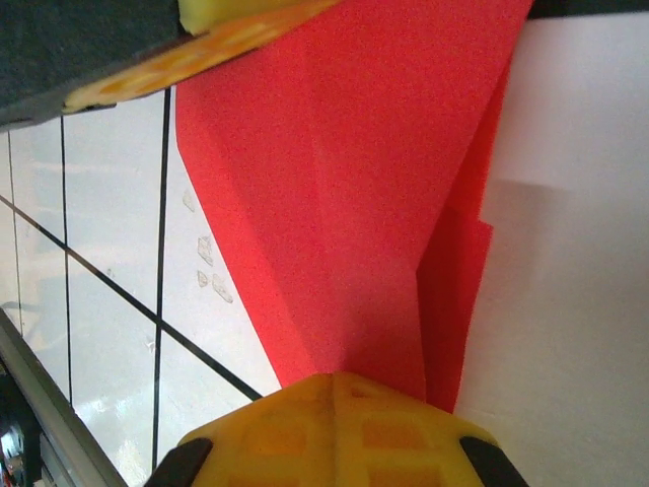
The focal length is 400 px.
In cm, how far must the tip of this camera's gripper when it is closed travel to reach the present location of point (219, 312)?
5.0

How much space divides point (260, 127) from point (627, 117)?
0.074 m

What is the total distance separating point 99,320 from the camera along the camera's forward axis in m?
0.193

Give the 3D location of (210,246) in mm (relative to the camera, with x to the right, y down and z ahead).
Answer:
(-35, -1, 125)

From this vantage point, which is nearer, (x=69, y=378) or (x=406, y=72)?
(x=406, y=72)

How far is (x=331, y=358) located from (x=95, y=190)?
143 millimetres

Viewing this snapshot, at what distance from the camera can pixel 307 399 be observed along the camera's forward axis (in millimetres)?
77

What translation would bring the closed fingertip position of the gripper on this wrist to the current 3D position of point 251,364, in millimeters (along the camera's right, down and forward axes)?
(-23, 0, 25)

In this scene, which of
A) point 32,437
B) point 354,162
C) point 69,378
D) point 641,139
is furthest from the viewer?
point 32,437

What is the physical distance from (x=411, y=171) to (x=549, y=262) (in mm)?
28

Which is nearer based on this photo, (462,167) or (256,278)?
(462,167)

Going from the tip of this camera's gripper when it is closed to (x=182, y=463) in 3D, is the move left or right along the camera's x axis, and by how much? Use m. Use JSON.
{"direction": "left", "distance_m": 0.023}

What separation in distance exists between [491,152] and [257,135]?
0.057m

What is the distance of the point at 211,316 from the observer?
5.08 inches

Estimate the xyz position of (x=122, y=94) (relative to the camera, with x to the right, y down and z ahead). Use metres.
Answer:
(-0.037, -0.028, 0.073)

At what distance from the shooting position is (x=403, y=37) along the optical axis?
0.070 m

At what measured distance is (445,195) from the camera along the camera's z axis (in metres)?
0.071

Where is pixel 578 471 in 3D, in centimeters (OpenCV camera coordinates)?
(4.1, 3.6, 6.5)

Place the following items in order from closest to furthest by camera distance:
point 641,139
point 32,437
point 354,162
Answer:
point 641,139
point 354,162
point 32,437

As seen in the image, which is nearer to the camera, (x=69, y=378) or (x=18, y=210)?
(x=69, y=378)

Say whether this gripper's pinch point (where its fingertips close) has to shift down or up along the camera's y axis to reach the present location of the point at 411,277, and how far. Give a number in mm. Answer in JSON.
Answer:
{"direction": "up", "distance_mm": 29}

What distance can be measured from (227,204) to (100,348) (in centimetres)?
13.4

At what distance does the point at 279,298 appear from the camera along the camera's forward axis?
4.05 inches

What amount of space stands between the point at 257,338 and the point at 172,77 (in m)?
0.071

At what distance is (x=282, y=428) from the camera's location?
0.070 meters

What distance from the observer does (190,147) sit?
12.2 cm

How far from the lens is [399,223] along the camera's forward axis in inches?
3.05
